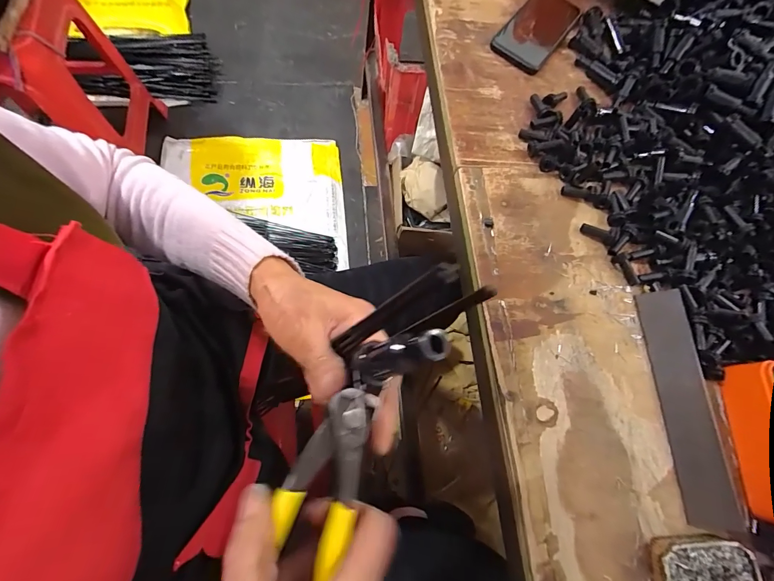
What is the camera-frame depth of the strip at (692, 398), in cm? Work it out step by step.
Edge pixels: (649, 292), (721, 534)
Physical size across the view ~ 24.7 cm
Apparent size = sqrt((721 - 649)**2 + (534 - 292)**2) = 252 px
Focal length ~ 370 px
Depth = focal length * physical size / apparent size = 370 * 24.7 / 252 = 36.3 cm
